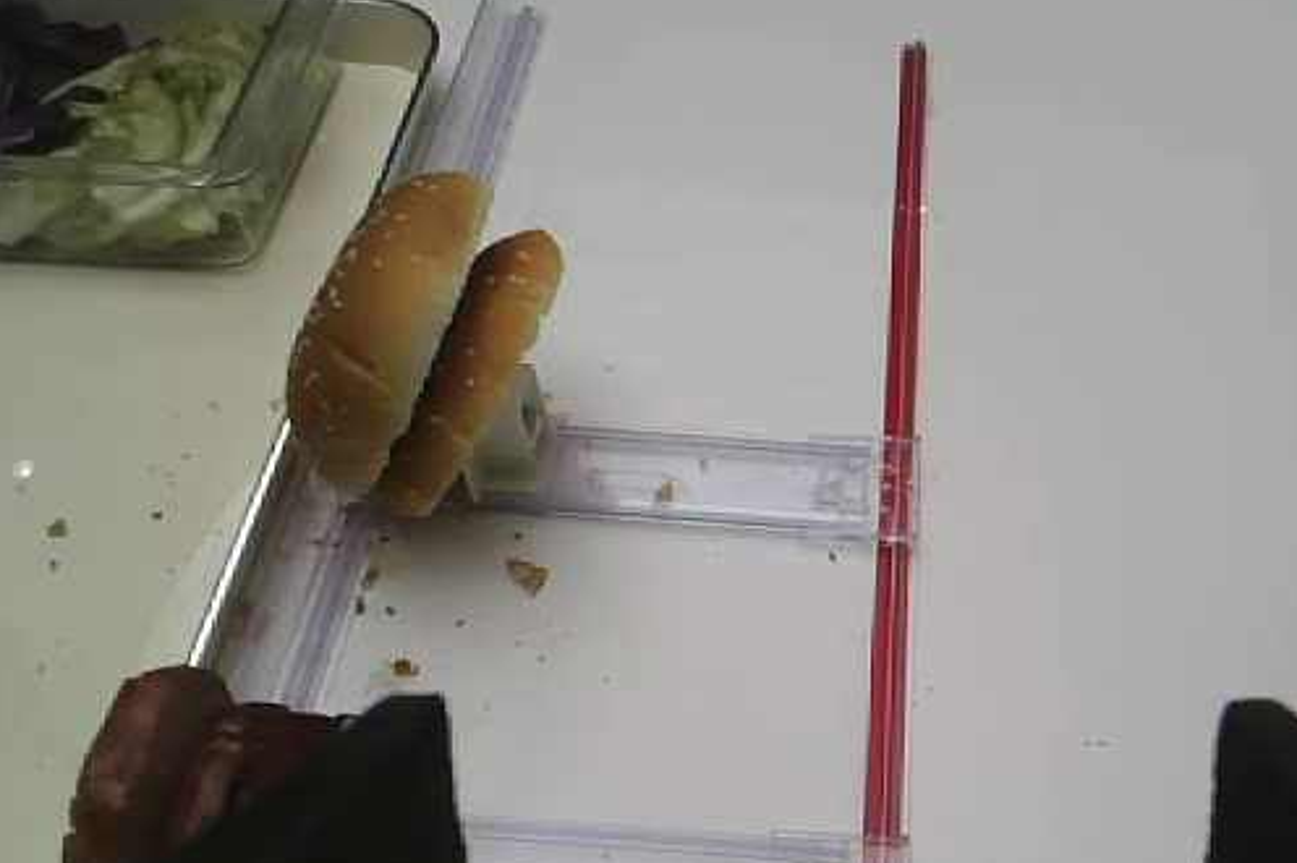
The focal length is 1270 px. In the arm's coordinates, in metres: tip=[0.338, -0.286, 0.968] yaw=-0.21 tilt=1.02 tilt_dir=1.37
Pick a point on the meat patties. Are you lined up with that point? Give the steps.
Meat patties: pixel (166, 772)
Spot straight below the gripper: below the picture
Error right in the picture ≈ -0.142 m
Error up in the picture ≈ 0.062 m
Picture right, in the arm's axes = (cos(yaw), sin(yaw)) = (cos(-0.21), sin(-0.21)) = (0.978, -0.208)
Picture up, in the arm's axes = (-sin(yaw), cos(yaw)) = (0.208, 0.978)
Move = error right * picture right + error up * picture up = -0.142 * (0.978, -0.208) + 0.062 * (0.208, 0.978) = (-0.126, 0.090) m
Goal = tip + move = (0.338, -0.286) + (-0.126, 0.090) = (0.212, -0.196) m
Length of the move = sqrt((-0.126)^2 + 0.090^2) = 0.155 m
Lined up (within 0.02 m)? 0.155 >= 0.02, so no
